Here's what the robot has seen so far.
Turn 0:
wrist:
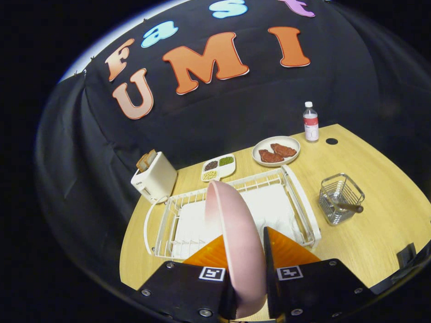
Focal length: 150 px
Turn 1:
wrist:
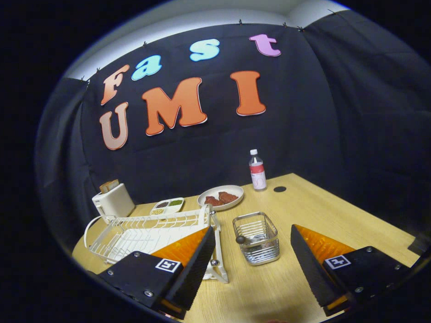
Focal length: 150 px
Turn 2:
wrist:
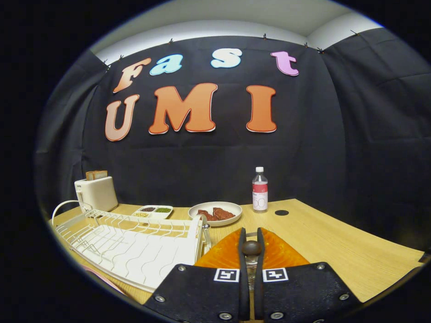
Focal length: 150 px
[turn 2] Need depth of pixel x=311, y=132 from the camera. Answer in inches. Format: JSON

{"estimate_in": 25.6}

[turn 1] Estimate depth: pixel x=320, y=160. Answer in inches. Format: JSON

{"estimate_in": 27.0}

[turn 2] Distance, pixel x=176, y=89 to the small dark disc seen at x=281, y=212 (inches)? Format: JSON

{"estimate_in": 32.5}

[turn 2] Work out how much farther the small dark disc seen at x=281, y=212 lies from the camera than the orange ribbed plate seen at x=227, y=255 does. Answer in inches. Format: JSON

{"estimate_in": 15.6}

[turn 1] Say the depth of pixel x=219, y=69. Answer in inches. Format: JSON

{"estimate_in": 25.8}

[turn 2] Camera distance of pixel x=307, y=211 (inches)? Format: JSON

{"estimate_in": 17.7}

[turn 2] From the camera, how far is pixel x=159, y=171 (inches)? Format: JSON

{"estimate_in": 27.3}

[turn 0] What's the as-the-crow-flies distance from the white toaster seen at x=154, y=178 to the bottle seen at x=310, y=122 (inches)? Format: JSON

{"estimate_in": 25.0}

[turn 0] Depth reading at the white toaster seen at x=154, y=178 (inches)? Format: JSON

{"estimate_in": 21.0}

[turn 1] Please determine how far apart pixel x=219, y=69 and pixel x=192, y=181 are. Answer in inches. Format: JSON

{"estimate_in": 27.3}

